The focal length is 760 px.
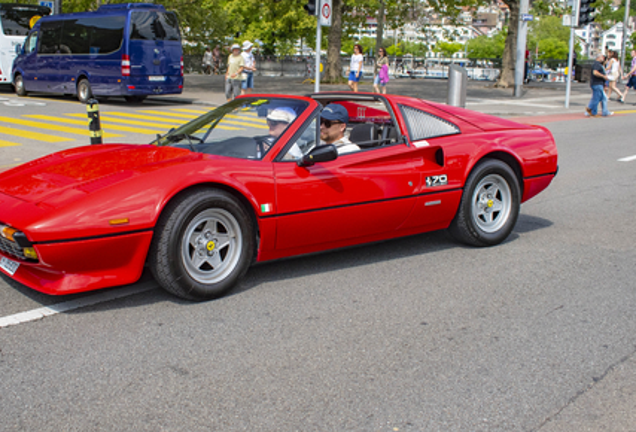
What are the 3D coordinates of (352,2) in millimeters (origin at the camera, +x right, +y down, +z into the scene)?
(1352, -8451, 29868)

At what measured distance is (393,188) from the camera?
5.36 metres

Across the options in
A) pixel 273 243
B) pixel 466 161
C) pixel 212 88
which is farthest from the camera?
pixel 212 88

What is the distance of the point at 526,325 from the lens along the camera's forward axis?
4.38m

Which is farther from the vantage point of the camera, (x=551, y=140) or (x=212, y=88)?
(x=212, y=88)

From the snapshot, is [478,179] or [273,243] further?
[478,179]

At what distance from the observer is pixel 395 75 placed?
49284 millimetres

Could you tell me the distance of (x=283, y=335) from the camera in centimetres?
410

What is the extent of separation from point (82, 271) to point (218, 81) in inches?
1221

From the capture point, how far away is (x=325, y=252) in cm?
553

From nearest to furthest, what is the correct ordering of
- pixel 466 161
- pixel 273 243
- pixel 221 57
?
pixel 273 243, pixel 466 161, pixel 221 57

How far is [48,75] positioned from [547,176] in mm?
19169

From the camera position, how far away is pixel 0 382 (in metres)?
3.42

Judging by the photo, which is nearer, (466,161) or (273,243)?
(273,243)

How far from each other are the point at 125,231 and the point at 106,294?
2.34 feet

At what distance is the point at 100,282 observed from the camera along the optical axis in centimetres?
421

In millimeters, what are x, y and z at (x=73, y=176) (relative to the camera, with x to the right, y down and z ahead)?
(-1496, -241, 4603)

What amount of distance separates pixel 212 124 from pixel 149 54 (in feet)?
52.7

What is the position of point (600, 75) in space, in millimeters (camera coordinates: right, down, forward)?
(7551, -3765, 20490)

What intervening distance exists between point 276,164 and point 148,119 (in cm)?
1243

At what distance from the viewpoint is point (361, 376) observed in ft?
11.9

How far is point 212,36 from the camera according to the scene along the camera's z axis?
53325mm

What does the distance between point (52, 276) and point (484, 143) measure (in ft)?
11.2
